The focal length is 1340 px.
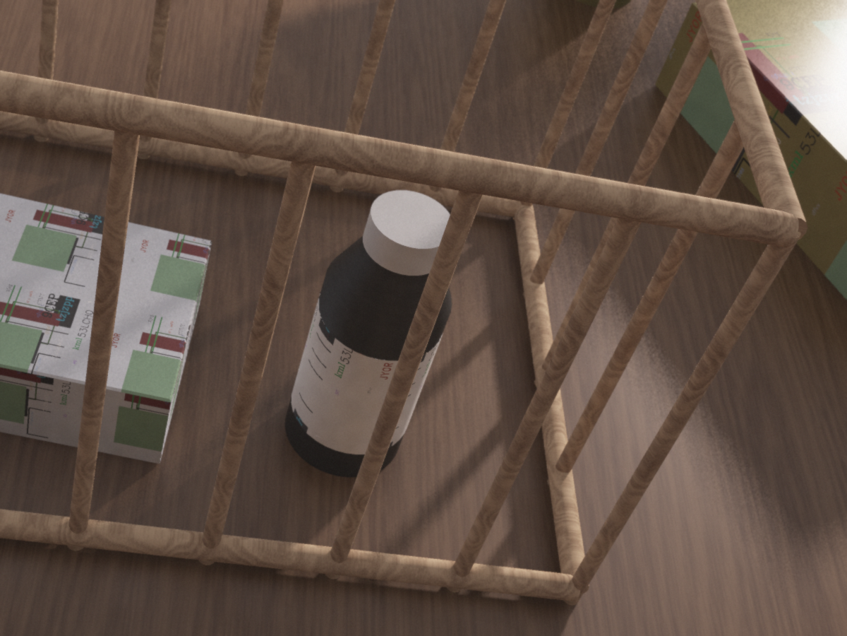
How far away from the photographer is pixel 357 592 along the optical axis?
1.624 feet

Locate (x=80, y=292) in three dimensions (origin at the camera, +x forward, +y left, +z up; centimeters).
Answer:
(51.2, 13.1, 1.0)

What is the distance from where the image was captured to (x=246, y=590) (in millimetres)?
484

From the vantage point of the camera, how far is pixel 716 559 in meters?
0.550

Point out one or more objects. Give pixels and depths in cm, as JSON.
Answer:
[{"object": "bottle", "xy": [365, 334], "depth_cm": 47.5}]

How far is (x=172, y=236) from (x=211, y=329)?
0.046 m

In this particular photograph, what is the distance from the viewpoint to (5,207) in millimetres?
533

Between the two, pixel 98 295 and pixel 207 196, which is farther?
pixel 207 196

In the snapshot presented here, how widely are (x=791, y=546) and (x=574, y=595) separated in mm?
114

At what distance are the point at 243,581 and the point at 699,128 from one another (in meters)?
0.412

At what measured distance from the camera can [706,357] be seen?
42.0cm

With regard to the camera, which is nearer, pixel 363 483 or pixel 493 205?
pixel 363 483

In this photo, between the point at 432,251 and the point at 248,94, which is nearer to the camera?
the point at 432,251

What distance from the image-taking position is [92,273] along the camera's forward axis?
520 mm

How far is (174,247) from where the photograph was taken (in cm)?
54.2

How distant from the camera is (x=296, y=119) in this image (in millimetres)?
683

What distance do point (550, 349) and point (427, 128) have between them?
0.586 feet

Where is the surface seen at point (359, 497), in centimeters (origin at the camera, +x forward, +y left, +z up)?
(46.2, 2.2, -6.2)
